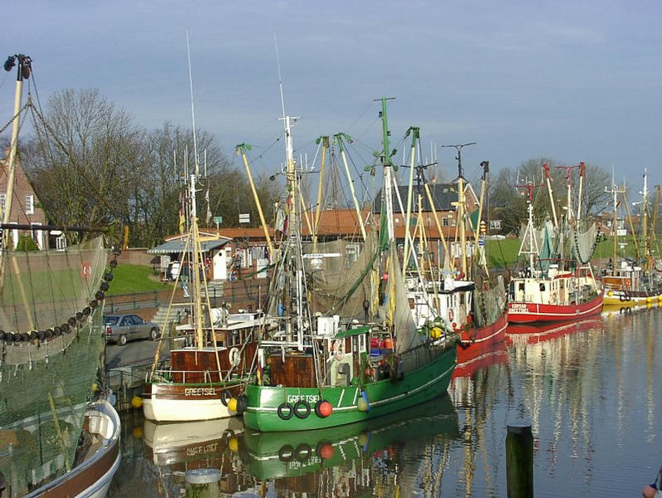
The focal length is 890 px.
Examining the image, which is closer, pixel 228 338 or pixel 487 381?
pixel 228 338

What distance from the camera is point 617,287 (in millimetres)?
76625

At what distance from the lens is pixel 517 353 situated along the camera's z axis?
48.5 m

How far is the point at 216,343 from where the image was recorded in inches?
1202

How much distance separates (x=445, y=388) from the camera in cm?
3569

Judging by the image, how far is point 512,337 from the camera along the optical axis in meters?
56.2

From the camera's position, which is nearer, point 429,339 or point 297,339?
point 297,339

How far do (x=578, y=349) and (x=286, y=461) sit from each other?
27391 millimetres

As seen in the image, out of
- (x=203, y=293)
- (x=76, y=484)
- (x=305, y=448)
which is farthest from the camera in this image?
(x=203, y=293)

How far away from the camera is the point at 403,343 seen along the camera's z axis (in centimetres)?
3266

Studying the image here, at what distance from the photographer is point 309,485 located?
78.7 ft

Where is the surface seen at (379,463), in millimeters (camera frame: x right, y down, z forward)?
(1409, 6278, 25906)

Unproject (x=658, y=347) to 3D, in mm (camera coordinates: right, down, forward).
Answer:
(18158, 5461, 49156)

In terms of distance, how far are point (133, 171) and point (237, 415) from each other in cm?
4544

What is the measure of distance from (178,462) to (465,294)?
24.1 metres

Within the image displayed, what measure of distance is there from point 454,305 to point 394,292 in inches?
472

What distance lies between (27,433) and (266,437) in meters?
11.4

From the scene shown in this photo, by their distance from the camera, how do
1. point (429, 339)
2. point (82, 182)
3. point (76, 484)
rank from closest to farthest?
point (76, 484) → point (429, 339) → point (82, 182)

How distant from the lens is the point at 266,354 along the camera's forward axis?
2883cm

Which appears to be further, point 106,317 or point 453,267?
point 453,267

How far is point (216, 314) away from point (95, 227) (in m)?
15.3

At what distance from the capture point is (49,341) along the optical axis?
17672 millimetres

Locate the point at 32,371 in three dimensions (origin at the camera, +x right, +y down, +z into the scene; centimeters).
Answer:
(-573, 235, 1702)
